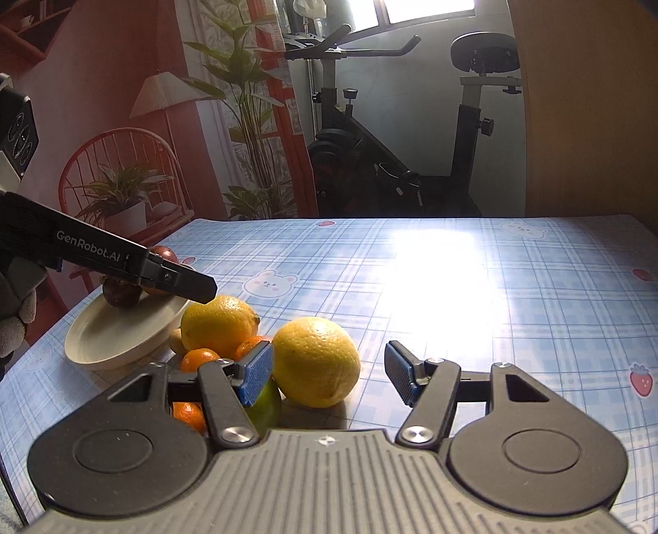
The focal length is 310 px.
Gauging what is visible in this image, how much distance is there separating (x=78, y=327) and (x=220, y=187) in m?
0.77

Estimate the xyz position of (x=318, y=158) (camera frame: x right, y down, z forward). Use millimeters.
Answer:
(-38, -494, 1238)

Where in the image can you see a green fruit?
[267, 405]

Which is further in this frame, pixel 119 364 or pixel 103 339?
pixel 103 339

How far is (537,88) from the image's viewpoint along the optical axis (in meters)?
0.35

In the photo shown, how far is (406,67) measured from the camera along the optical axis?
103.3 cm

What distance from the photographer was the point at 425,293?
0.949 feet

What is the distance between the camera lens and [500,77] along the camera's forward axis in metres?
0.60

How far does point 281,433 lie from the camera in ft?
0.20

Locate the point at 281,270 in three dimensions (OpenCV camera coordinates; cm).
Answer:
(-5.5, -0.7, 37.0)

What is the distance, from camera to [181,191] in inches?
34.80

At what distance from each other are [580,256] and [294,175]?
1.05 m

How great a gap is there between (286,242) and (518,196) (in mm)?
1000

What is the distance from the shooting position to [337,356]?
15.2 cm

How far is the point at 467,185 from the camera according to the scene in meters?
0.89

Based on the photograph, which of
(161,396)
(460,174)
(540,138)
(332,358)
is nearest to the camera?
(161,396)

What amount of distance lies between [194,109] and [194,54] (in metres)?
0.20

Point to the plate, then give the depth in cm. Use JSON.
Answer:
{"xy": [118, 336], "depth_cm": 29.6}

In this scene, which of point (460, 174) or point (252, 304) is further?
point (460, 174)
